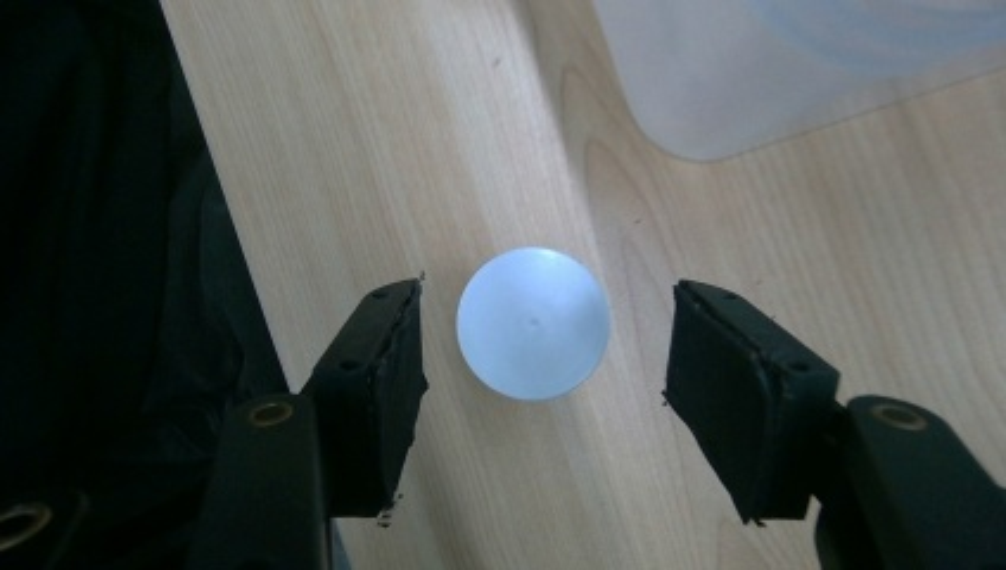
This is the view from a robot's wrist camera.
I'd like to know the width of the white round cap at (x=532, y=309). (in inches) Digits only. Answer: 1.5
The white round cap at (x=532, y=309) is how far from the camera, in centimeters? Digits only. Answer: 13.5
